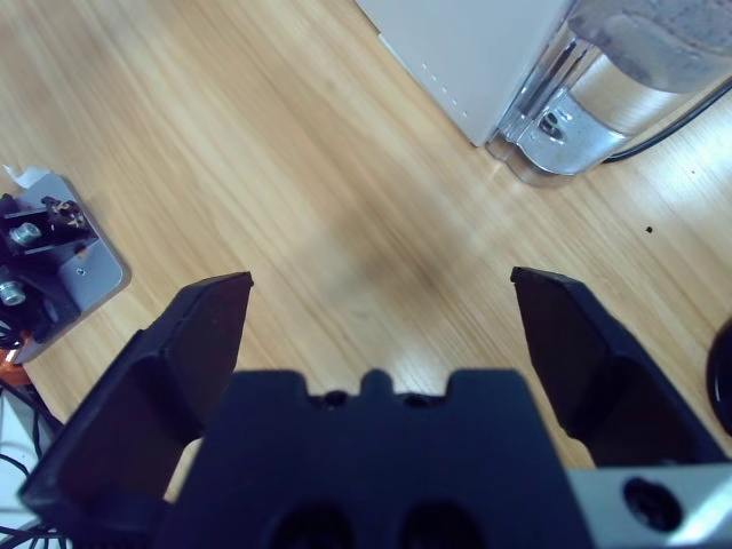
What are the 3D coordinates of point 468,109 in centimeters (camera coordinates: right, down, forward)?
(6.6, -12.9, 24.2)

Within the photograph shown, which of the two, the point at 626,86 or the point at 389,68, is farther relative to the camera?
the point at 389,68

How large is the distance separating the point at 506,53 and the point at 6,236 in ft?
1.08

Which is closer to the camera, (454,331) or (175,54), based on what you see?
(454,331)

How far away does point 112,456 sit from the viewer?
0.207 feet

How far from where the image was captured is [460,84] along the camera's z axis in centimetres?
23.1

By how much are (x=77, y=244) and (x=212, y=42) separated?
19.1cm

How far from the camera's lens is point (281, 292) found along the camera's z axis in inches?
9.99

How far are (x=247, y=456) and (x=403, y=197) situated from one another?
23.9 cm

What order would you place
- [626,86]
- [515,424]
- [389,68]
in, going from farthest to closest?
[389,68] → [626,86] → [515,424]

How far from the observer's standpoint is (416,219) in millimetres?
261

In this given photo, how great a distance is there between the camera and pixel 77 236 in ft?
0.79

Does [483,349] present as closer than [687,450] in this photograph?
No

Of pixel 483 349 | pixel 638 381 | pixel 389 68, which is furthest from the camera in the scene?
pixel 389 68

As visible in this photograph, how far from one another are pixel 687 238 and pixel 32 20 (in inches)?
23.06

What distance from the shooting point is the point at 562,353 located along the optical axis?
8.8 centimetres

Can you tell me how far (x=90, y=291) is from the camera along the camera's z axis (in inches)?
9.78

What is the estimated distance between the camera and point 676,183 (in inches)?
10.45

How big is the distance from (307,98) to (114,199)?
0.553 feet

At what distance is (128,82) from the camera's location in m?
0.27

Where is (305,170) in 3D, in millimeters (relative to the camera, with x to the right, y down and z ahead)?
(-54, -93, 264)

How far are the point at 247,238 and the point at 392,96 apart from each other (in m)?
0.16

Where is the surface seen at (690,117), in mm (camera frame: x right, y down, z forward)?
(255, -141, 267)
